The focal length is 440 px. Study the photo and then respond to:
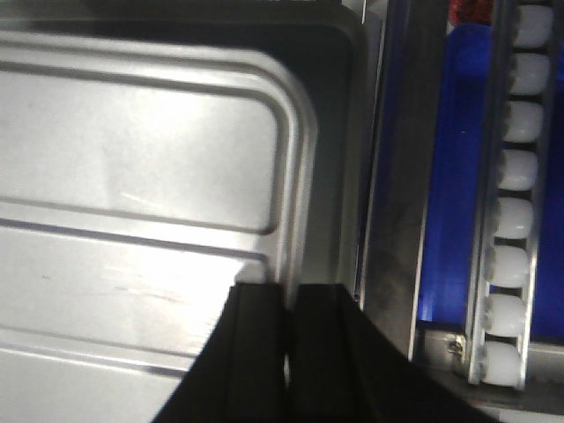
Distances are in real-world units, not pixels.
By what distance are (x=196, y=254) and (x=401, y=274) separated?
19.8 centimetres

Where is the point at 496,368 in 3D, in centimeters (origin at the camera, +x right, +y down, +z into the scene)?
(14.1, 11.2, 28.8)

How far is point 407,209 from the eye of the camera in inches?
11.81

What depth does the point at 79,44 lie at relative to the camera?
12.0cm

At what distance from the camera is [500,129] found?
0.991ft

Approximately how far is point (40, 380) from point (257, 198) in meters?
0.097

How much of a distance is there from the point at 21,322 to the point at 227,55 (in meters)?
0.106

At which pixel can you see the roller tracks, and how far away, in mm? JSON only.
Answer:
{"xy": [515, 221], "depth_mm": 296}

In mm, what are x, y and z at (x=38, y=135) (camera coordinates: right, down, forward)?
(-71, -18, 129)

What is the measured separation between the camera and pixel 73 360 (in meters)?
0.143

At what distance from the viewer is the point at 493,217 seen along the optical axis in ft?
0.973

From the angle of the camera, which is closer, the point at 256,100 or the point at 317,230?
the point at 256,100

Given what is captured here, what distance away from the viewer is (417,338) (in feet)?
0.983

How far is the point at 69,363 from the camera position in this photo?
144 mm

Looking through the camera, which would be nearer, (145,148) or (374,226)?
(145,148)

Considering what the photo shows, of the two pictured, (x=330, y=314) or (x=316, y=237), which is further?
(x=316, y=237)

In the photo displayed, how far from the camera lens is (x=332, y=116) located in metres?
0.323
